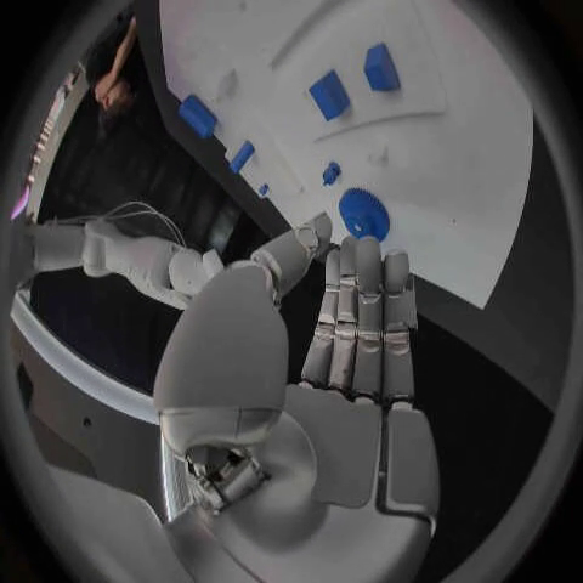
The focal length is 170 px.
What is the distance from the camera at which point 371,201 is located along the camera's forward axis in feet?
0.451

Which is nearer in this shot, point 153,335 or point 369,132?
point 369,132

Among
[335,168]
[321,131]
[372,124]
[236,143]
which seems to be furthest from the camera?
[236,143]

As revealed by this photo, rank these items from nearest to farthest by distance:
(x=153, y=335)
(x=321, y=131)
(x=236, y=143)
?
(x=321, y=131) < (x=236, y=143) < (x=153, y=335)

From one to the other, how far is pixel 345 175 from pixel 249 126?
0.129m

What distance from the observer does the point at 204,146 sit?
0.326 meters

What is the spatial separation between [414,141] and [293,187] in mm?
175

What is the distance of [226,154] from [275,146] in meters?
0.143

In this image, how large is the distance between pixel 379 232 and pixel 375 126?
93mm

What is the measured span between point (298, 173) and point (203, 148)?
351 millimetres

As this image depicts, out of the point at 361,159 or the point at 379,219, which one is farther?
the point at 379,219

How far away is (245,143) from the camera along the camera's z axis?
17.6cm

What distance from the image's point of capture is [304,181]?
20.2 centimetres

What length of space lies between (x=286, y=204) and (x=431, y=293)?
28.5cm

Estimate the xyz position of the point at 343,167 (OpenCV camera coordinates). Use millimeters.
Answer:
(48, -98, 137)

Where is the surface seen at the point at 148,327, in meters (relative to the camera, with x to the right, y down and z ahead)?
(-1.136, 0.221, 0.963)

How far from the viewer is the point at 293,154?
167 mm

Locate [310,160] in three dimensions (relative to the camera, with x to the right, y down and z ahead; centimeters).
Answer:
(1.8, -11.8, 16.0)

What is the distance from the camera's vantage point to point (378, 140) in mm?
89

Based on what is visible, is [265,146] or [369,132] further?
[265,146]

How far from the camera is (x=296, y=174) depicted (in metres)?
0.196

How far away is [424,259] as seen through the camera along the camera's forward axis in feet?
0.471

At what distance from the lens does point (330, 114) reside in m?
0.076
